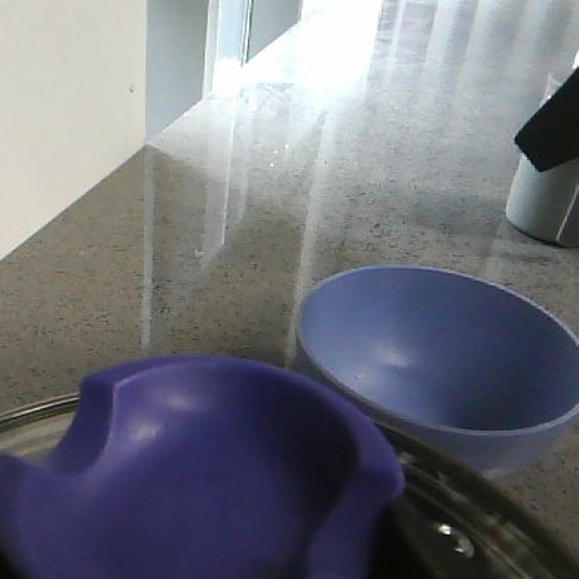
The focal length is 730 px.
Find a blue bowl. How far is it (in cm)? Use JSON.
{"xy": [453, 360], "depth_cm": 44.3}
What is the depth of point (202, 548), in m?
0.11
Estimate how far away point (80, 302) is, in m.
0.51
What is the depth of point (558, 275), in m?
0.58
